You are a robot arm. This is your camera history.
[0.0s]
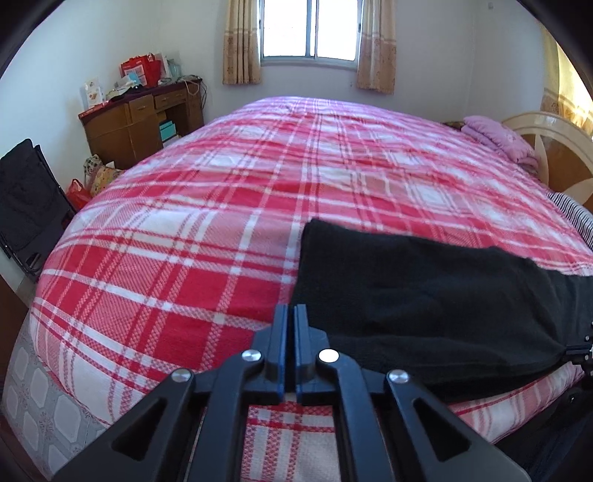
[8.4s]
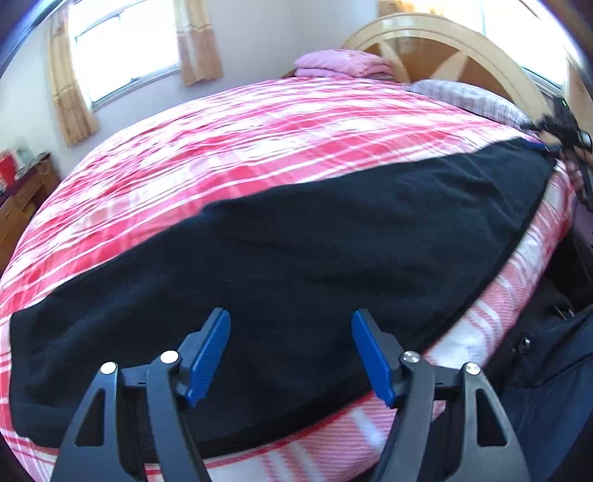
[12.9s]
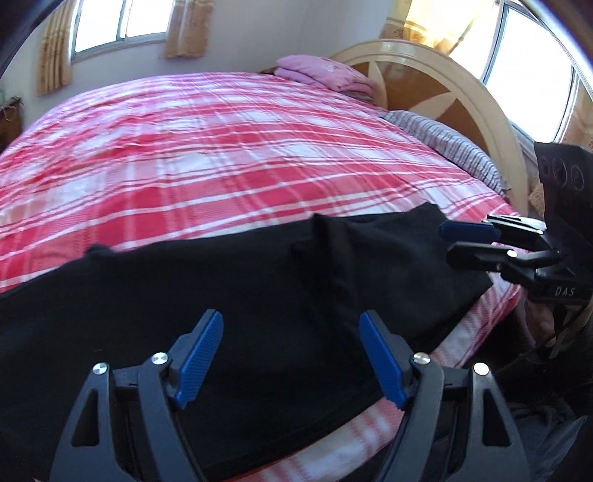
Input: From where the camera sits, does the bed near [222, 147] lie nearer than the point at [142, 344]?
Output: no
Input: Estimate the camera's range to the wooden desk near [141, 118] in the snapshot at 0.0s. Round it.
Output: It's 1.15m away.
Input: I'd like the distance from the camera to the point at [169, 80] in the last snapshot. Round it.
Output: About 0.69m.
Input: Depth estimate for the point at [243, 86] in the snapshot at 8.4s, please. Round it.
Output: About 1.10m from the camera.
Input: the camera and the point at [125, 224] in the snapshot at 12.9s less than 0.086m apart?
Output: no
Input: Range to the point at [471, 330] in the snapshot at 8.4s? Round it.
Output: Looks like 0.12m.
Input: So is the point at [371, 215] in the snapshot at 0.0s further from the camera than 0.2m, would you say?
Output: yes
